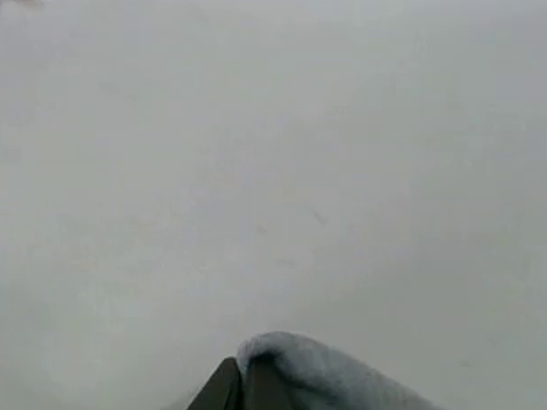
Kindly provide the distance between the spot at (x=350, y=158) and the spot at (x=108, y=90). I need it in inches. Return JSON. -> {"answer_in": 10.6}
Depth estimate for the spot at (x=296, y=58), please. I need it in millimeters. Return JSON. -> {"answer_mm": 537}
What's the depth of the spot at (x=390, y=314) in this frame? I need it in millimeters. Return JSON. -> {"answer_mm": 410}
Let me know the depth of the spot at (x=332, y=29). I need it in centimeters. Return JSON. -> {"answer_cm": 53.2}
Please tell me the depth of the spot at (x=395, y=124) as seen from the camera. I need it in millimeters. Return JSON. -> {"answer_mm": 466}
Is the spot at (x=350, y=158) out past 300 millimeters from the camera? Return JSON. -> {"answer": true}
